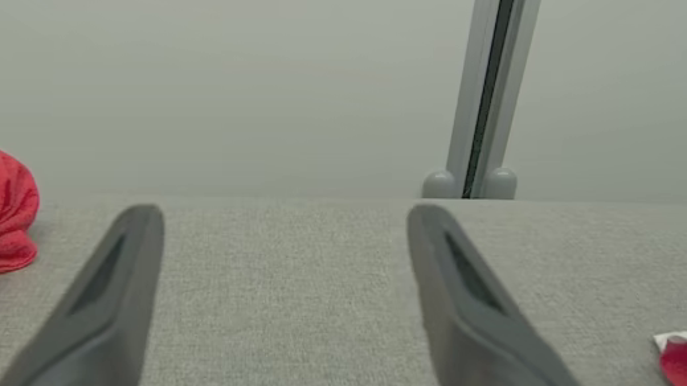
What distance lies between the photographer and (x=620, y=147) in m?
0.849

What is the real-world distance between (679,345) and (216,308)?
0.711 ft

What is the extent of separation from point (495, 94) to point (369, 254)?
18.74 inches

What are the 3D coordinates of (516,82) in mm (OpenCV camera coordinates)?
(208, -135, 790)

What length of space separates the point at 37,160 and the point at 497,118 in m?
0.555

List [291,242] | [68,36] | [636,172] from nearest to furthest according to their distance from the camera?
[291,242]
[68,36]
[636,172]

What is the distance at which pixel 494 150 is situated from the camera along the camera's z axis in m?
0.830

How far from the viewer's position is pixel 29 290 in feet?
1.081

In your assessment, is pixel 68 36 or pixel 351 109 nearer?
pixel 68 36

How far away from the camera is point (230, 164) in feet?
2.515

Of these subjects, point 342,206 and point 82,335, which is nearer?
point 82,335

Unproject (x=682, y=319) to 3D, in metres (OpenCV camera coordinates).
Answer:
(0.175, 0.065, 0.345)

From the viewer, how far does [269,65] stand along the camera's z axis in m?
0.718

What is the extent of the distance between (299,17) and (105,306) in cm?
65.4

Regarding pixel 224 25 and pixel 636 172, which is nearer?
pixel 224 25

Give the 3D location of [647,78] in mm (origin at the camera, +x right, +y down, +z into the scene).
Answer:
(371, -141, 806)

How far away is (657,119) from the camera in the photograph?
83.4cm

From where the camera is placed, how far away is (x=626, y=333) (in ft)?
1.083

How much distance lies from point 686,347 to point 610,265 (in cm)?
10.2

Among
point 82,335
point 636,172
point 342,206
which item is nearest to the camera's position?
point 82,335

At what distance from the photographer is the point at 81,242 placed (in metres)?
0.383

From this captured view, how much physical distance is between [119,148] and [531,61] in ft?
1.632

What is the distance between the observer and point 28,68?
680mm
